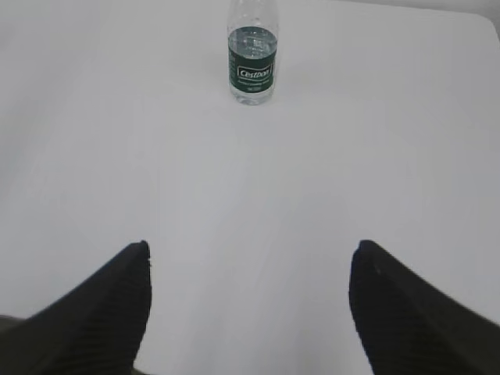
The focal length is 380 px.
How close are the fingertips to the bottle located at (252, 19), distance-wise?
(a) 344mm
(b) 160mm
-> (a) 344mm
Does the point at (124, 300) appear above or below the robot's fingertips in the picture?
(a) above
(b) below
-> (b) below
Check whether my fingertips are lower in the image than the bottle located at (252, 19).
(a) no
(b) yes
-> (b) yes
